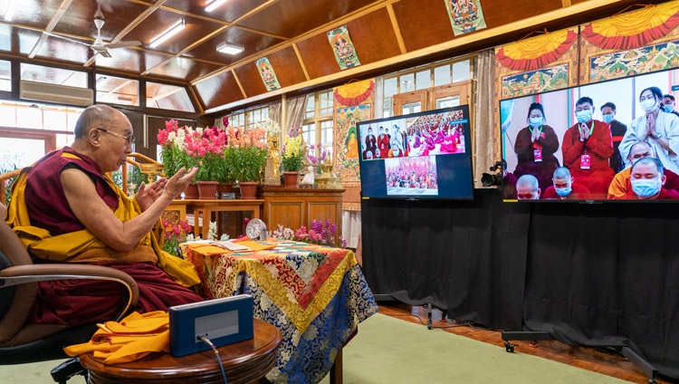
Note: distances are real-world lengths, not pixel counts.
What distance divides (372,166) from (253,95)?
4.45 m

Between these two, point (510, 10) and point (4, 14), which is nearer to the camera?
point (510, 10)

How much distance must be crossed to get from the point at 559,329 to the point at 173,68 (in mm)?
7617

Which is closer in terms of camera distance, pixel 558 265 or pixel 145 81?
pixel 558 265

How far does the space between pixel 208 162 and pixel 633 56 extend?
3.46m

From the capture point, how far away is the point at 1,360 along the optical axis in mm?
1373

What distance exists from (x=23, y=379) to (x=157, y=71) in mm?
7114

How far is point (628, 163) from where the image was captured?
2598 mm

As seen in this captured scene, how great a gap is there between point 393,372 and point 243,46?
578 cm

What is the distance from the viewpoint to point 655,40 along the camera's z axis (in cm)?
349

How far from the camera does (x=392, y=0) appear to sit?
5086 mm

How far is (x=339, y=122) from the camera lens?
6.43m

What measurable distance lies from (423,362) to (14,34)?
7.32 meters

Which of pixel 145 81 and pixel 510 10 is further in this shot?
pixel 145 81

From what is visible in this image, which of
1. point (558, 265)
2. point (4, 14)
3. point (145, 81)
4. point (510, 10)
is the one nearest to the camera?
point (558, 265)

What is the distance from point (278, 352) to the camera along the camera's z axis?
1.84 metres

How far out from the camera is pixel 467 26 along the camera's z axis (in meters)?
4.66

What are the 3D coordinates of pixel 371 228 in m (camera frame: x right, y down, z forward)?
(0.31, 0.35, 4.36)

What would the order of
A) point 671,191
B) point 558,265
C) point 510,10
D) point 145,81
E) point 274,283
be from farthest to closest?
point 145,81
point 510,10
point 558,265
point 671,191
point 274,283

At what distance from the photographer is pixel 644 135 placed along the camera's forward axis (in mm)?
2529

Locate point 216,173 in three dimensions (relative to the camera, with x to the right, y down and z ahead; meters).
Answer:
(-0.93, -0.14, 3.43)

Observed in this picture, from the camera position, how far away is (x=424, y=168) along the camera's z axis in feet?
12.4

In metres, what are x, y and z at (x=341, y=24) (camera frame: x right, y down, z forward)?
(0.03, -2.16, 5.80)
